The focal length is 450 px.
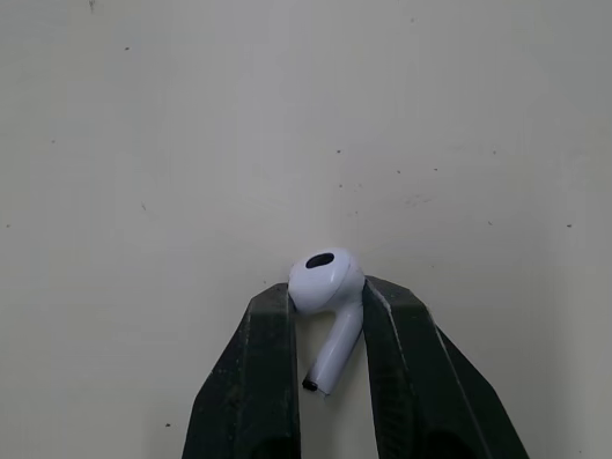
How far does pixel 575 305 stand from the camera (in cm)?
10.1

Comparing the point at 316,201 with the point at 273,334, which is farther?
the point at 316,201

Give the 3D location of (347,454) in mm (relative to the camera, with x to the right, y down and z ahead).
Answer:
(9, 47, 92)

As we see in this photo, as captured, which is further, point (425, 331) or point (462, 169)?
point (462, 169)

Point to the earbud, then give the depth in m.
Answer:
[326,288], 0.091 m

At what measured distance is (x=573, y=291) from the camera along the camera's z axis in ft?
0.333

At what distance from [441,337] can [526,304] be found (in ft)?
0.122

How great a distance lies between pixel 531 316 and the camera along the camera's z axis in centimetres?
10.1

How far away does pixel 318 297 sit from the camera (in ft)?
0.296

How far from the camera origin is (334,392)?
9.4cm

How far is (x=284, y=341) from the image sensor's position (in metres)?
0.073

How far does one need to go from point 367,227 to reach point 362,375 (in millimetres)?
33

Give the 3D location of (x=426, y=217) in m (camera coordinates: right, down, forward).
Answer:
(0.028, -0.003, 0.105)

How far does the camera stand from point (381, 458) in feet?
0.254

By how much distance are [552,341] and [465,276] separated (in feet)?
0.077

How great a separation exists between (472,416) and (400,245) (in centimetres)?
4.7

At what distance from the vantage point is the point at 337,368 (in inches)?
3.64
